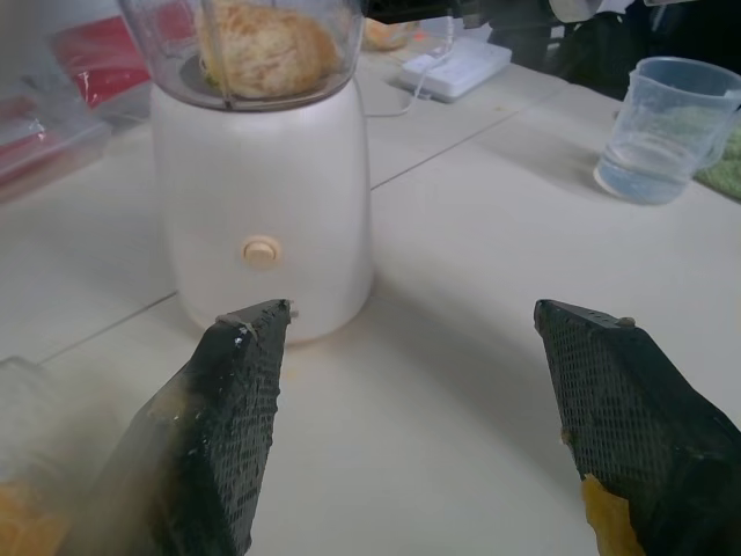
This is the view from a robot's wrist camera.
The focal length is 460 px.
The small round knob at (263,249) is approximately 2 cm in width.
